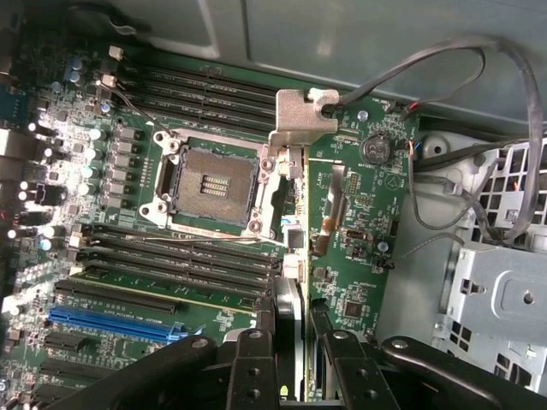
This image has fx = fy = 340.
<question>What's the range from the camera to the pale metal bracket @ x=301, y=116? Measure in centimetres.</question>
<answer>12.9 cm</answer>
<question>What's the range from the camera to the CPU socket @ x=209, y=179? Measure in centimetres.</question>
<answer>25.1 cm</answer>
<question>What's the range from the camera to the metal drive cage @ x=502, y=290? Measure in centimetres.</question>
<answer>17.7 cm</answer>
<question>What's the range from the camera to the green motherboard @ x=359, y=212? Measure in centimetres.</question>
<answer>25.7 cm</answer>
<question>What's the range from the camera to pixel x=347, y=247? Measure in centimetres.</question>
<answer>25.6 cm</answer>
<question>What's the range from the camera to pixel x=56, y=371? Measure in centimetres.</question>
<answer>24.8 cm</answer>
